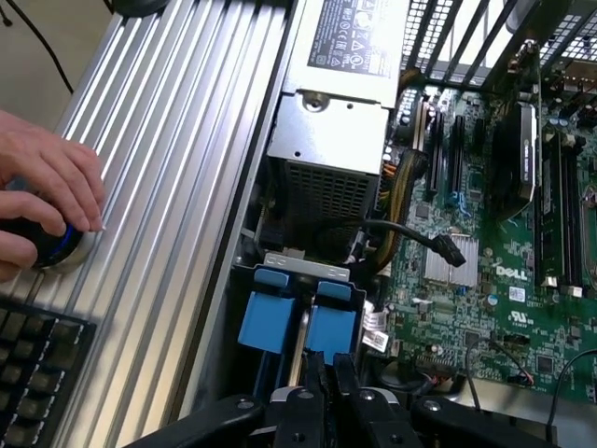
[request] Quick one: the worktop at (169, 187) nearer the lens than the spot at pixel (542, 408)?
[A] Yes
[B] No
[reply] [B] No
[request] Quick one: the spot at pixel (132, 226) nearer the lens than the spot at pixel (582, 271)?
[A] Yes
[B] No
[reply] [B] No
[request] Quick one: the spot at pixel (517, 166) nearer the lens than the spot at pixel (425, 177)?
[A] Yes
[B] No
[reply] [A] Yes
[request] what is distance of the spot at pixel (499, 63) to the camera
[A] 22.0 cm
[B] 35.4 cm
[reply] [B] 35.4 cm
[request] I'm wondering how far the worktop at (169, 187) is from the spot at pixel (132, 226).
[A] 5.5 cm
[B] 2.1 cm
[C] 8.8 cm
[D] 3.4 cm
[reply] [A] 5.5 cm
